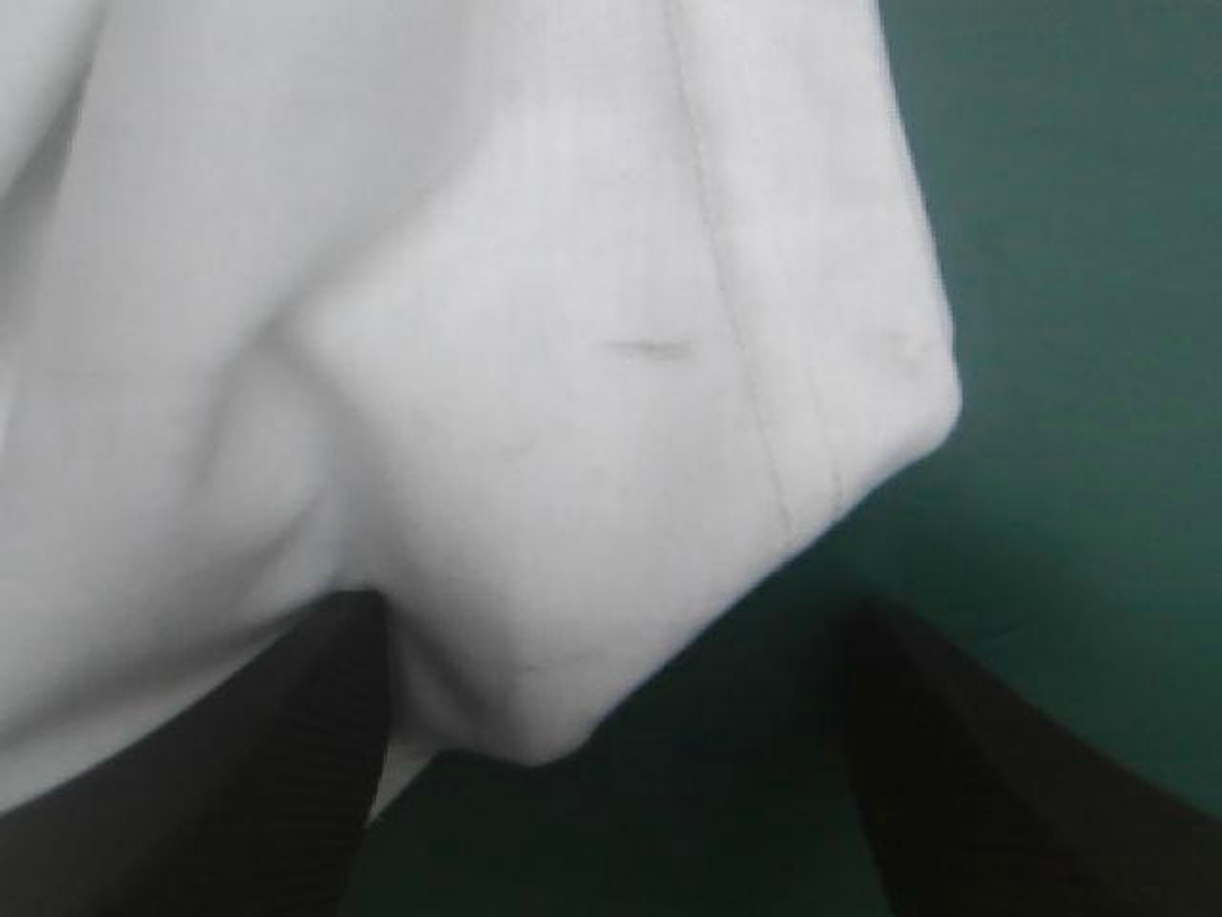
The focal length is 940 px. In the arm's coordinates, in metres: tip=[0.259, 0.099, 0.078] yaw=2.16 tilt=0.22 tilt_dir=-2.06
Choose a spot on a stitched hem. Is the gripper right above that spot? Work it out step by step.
Stitched hem: at (812, 381)
Going straight down, the gripper lands at: (618, 662)
Error right in the image: about 0.023 m
Error up in the image: about 0.038 m
Image right, in the arm's axes = (cos(yaw), sin(yaw)) = (cos(2.16), sin(2.16)) = (-0.556, 0.831)
Image up, in the arm's axes = (-sin(yaw), cos(yaw)) = (-0.831, -0.556)
Move = error right * image right + error up * image up = 0.023 * (-0.556, 0.831) + 0.038 * (-0.831, -0.556) = (-0.044, -0.002) m
New position = tip + move = (0.259, 0.099) + (-0.044, -0.002) = (0.215, 0.097) m
Distance to move = sqrt((-0.044)^2 + (-0.002)^2) = 0.044 m
Lined up (within 0.02 m)? 0.044 >= 0.02, so no
